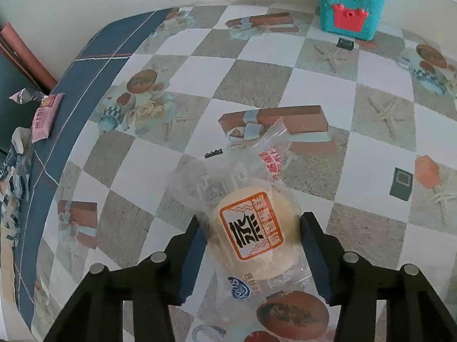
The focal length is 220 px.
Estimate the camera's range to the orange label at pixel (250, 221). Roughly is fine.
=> approx. 10cm
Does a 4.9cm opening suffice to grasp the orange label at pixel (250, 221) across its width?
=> yes
